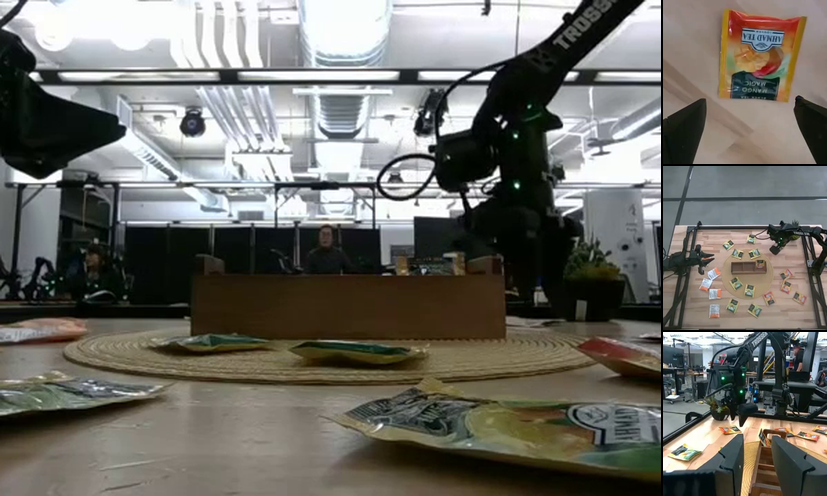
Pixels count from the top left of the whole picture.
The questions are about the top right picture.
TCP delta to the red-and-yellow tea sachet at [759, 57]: Right 6 mm, up 30 mm, forward 27 mm
